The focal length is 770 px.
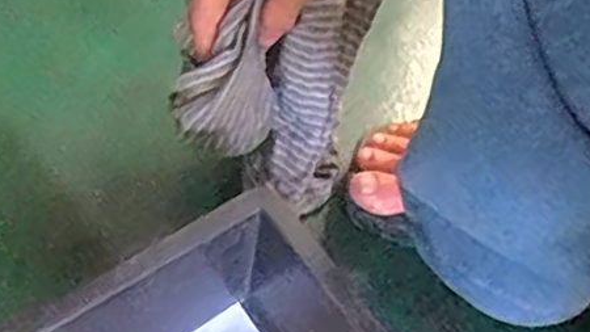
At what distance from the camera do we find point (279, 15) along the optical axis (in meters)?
0.426

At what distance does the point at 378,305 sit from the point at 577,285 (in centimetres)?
15.7

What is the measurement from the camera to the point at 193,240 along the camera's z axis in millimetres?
399

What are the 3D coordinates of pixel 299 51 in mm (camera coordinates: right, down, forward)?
(2, -67, 460)

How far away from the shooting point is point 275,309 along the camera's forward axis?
506 millimetres

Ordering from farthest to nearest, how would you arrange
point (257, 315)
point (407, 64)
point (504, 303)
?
point (407, 64) > point (257, 315) > point (504, 303)

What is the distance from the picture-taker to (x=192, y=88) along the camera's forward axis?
45.8cm

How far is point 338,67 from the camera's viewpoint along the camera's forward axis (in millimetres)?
478

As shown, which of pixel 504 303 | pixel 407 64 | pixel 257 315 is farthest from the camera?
pixel 407 64

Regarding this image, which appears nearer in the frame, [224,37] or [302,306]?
[224,37]

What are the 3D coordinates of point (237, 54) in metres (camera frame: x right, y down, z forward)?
(-0.032, -0.062, 0.432)

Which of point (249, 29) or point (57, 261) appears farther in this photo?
point (57, 261)

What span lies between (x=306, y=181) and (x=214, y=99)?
10.4 centimetres

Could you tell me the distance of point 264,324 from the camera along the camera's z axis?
19.70 inches

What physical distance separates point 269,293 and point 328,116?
0.398 feet

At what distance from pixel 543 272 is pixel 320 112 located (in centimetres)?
17.1

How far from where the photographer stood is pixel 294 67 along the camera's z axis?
0.465 metres

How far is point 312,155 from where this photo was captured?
511mm

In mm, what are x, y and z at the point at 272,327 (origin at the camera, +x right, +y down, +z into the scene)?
(-15, 105, 501)

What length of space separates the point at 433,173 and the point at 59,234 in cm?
30.5

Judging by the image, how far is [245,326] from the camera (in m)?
0.489

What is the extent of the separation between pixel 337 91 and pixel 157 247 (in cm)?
16.3

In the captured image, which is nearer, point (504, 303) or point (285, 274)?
point (504, 303)
